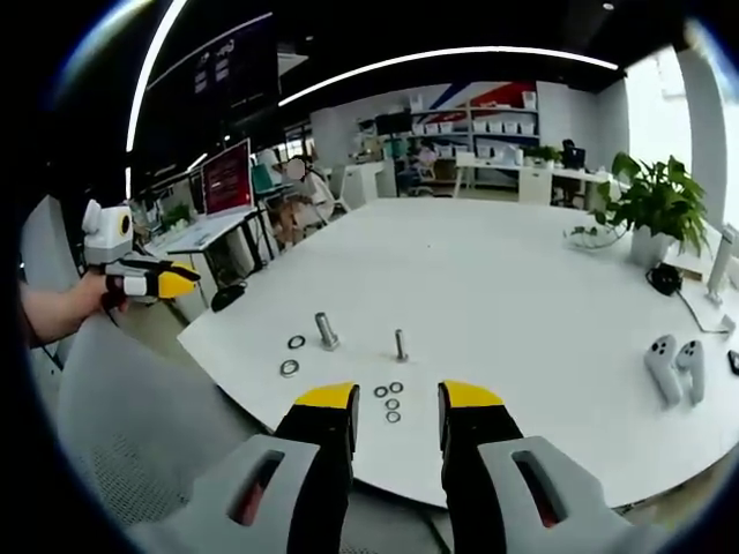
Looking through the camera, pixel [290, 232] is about 2481 millimetres away.
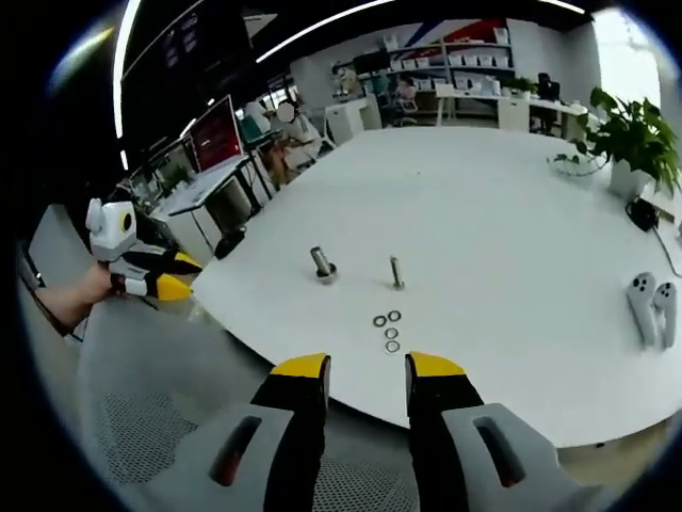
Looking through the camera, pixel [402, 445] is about 181 millimetres away.
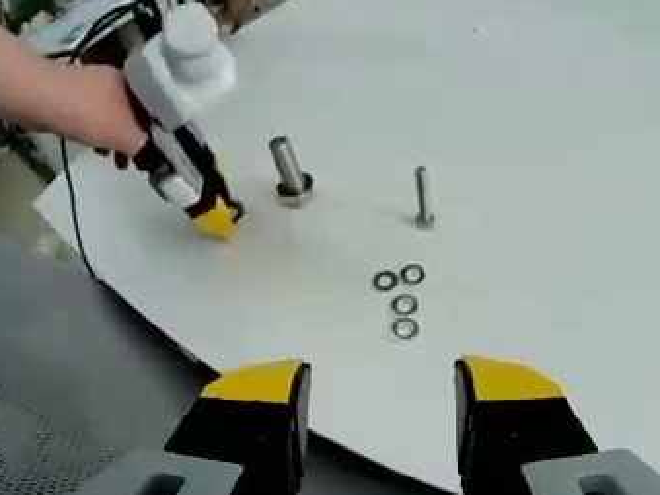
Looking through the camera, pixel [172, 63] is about 245 millimetres away.
